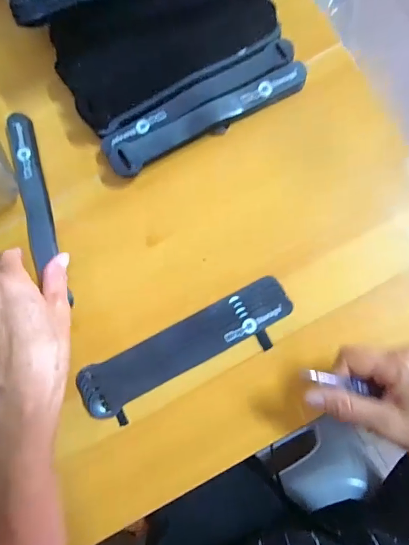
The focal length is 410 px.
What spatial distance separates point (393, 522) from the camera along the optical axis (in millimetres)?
420

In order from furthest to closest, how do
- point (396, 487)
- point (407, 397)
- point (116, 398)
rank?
point (396, 487)
point (116, 398)
point (407, 397)

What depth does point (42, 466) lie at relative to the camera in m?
0.281

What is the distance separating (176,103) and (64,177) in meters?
0.130

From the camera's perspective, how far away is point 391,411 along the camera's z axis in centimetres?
26.6

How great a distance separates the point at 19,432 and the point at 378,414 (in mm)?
244

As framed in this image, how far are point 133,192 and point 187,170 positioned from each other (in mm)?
55

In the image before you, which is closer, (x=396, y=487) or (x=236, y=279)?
(x=236, y=279)

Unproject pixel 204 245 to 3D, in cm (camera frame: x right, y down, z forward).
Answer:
(0.1, -2.5, 39.2)

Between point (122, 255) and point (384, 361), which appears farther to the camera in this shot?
point (122, 255)

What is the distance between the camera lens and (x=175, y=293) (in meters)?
0.394

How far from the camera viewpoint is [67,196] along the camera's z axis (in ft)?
1.339

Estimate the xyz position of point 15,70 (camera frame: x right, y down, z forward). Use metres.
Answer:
(-0.195, -0.210, 0.453)

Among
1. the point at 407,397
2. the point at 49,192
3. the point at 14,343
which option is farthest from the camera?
the point at 49,192

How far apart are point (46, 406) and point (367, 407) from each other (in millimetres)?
221

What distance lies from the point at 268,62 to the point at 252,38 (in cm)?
2.6

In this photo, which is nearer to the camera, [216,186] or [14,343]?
[14,343]

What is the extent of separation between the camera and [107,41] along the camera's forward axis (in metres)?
0.375

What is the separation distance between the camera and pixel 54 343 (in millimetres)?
297

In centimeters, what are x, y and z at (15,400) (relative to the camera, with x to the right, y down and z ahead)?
(-12.5, 8.6, 28.1)

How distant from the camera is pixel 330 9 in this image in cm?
93.4

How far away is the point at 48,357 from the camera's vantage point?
0.291 m

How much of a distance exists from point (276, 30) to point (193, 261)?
22.9 cm
